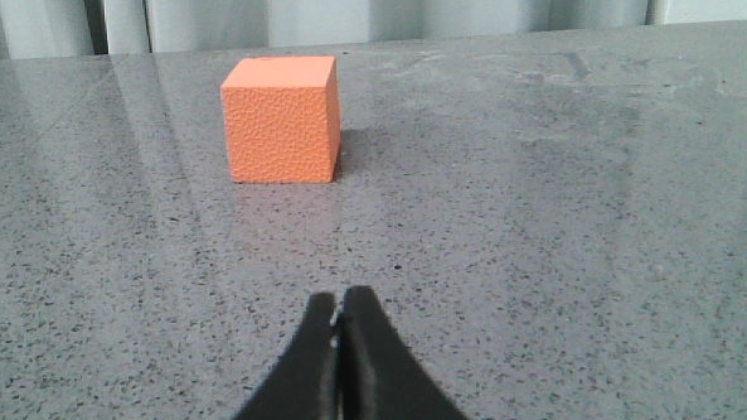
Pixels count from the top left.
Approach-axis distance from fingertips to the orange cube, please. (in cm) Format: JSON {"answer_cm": 23.8}
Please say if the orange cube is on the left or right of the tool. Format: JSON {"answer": "left"}
